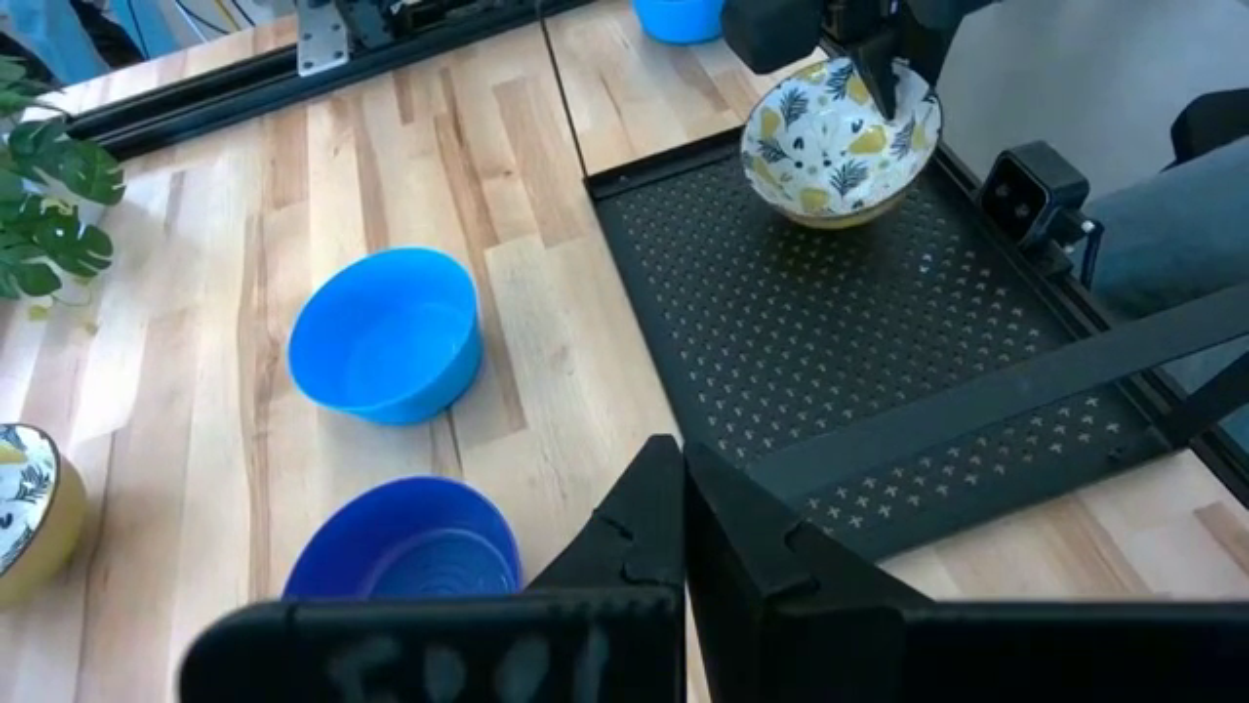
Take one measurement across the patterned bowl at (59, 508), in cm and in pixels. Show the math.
Real span ≈ 8.5 cm
Edge pixels: (43, 434), (43, 582)
Apparent span = 582 − 434 = 148 px
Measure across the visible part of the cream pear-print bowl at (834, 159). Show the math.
Real span ≈ 10.8 cm
Edge pixels: (775, 88), (906, 184)
Apparent span = √((906 − 775)² + (184 − 88)²) = 162 px
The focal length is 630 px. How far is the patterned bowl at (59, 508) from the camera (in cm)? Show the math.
Depth = focal length × real span / apparent span = 630 × 8.5 / 148 = 36.2 cm
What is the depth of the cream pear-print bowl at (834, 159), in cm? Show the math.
Depth = focal length × real span / apparent span = 630 × 10.8 / 162 = 42.0 cm
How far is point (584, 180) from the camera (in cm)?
47.7
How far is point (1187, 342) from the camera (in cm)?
23.2
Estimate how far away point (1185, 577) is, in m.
0.285
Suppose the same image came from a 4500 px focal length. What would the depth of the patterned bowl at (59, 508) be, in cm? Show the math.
Depth = focal length × real span / apparent span = 4500 × 8.5 / 148 = 258.4 cm
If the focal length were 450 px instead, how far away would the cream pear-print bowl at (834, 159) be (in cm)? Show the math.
Depth = focal length × real span / apparent span = 450 × 10.8 / 162 = 30.0 cm
